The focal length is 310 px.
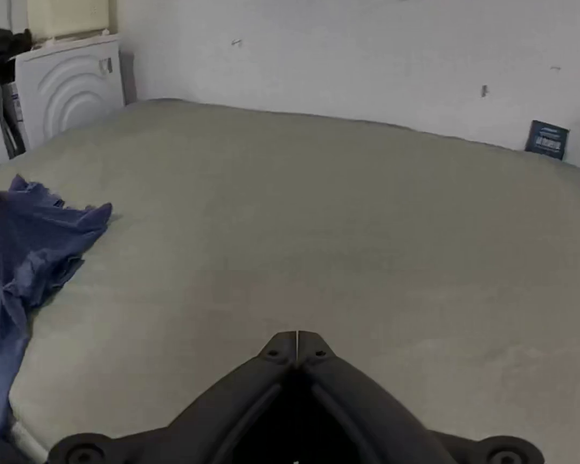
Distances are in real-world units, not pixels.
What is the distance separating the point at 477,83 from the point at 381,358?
3.413 feet

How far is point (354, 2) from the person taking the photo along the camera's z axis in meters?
0.855

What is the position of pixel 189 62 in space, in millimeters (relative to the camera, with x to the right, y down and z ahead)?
(-463, -755, 1193)

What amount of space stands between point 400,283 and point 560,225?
0.440 meters

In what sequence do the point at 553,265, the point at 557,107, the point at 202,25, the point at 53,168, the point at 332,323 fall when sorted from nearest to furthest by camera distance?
the point at 332,323 < the point at 553,265 < the point at 53,168 < the point at 557,107 < the point at 202,25

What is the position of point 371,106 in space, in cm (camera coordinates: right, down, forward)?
(30.4, -46.5, 105.4)

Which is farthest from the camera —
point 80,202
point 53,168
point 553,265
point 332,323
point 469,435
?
point 53,168

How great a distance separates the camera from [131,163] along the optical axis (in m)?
0.668

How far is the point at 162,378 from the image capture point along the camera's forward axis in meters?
0.271

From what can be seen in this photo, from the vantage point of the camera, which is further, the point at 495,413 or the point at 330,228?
the point at 330,228

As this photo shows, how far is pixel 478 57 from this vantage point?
0.814 m

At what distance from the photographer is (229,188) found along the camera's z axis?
57.2 cm

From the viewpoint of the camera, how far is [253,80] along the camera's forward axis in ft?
3.771

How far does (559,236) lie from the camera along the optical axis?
1.460ft

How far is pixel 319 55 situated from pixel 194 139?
58.8 centimetres

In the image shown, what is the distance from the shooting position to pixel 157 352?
0.961 ft

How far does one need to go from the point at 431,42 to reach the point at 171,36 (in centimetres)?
111.3

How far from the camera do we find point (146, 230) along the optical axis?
45.6 cm

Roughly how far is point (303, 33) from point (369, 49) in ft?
0.842

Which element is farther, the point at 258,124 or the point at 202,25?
the point at 202,25

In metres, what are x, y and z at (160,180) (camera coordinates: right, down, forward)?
(-0.269, -0.103, 0.595)

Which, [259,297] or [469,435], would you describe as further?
[259,297]

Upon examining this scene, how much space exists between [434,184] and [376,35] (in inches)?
25.83
